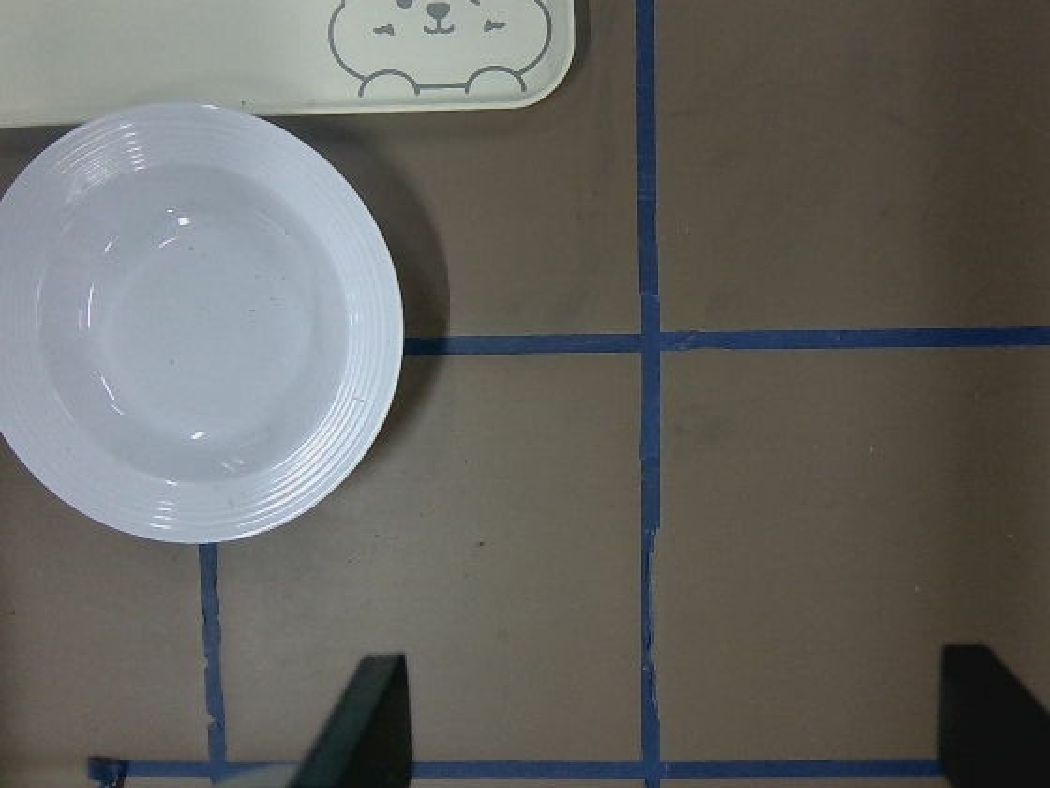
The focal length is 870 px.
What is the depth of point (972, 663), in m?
0.138
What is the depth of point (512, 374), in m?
0.473
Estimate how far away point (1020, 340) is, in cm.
46.5
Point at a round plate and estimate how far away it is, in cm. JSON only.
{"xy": [201, 318], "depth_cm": 46.9}
